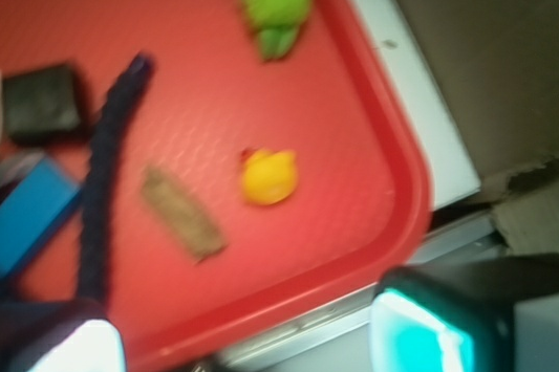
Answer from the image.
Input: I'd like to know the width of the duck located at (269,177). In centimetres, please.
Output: roughly 3.6 cm
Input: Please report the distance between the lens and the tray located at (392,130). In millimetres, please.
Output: Maybe 220 mm.
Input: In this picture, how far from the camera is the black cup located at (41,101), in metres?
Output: About 0.195 m.
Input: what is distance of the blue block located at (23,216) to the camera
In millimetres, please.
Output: Somewhere near 195 mm.
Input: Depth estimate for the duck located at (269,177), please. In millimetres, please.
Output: 210 mm from the camera.
